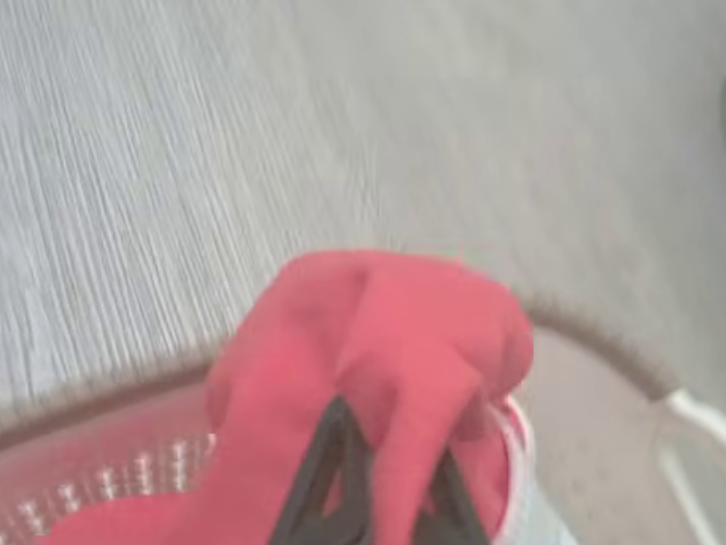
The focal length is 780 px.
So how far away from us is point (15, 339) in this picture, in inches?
15.9 in from the camera.
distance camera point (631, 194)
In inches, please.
The camera is 22.7 in from point (631, 194).
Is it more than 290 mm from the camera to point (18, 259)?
yep
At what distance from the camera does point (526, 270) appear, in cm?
Approximately 51.4 cm.
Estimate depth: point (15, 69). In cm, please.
About 49.4 cm from the camera.
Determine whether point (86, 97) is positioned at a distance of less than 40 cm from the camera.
nope
